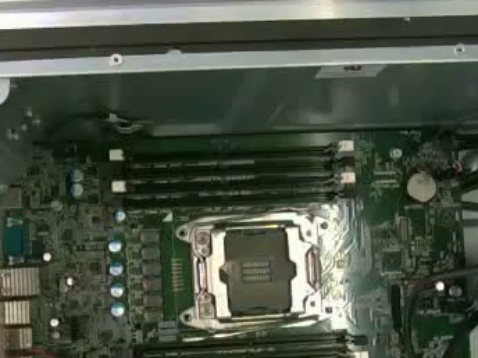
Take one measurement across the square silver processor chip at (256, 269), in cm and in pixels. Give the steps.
Real span ≈ 8.3 cm
Opposite edges: (193, 274), (318, 266)
Span in the image = √((318 − 193)² + (274 − 266)²) = 125 px
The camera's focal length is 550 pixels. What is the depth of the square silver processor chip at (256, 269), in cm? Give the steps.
Distance = focal length × real span ÷ span in the image = 550 × 8.3 ÷ 125 = 36.5 cm
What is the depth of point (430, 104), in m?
0.30
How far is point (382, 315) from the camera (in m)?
0.36
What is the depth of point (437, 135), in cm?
36.0
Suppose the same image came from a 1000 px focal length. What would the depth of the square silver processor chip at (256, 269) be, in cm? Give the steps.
Distance = focal length × real span ÷ span in the image = 1000 × 8.3 ÷ 125 = 66.4 cm
